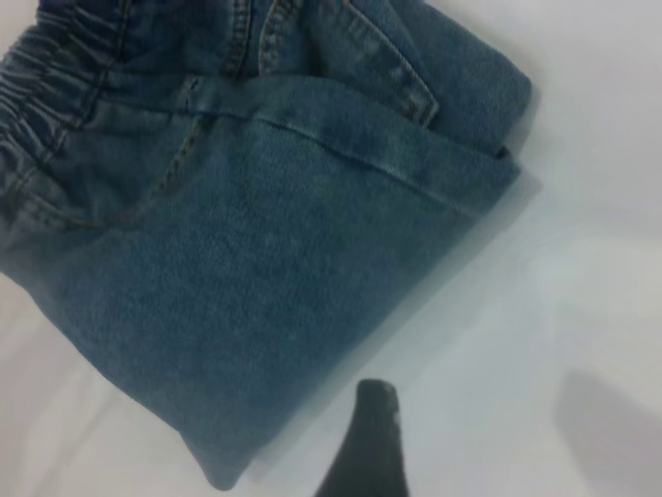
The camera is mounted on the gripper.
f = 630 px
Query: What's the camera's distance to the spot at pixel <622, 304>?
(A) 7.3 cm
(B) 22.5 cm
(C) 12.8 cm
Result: B
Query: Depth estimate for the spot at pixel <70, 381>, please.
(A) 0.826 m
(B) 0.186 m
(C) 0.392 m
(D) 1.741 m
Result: C
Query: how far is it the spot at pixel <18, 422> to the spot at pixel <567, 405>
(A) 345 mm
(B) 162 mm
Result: A
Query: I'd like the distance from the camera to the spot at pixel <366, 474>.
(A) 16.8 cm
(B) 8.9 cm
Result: B
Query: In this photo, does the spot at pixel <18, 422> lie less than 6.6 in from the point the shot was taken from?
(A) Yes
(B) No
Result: B
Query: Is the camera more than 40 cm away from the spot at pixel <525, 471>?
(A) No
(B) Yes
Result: A
